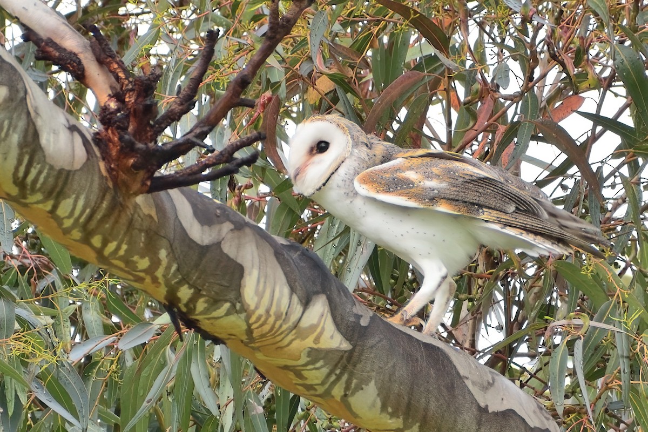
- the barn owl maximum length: 1.1 feet.
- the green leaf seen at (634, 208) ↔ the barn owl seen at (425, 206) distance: 0.8 feet.
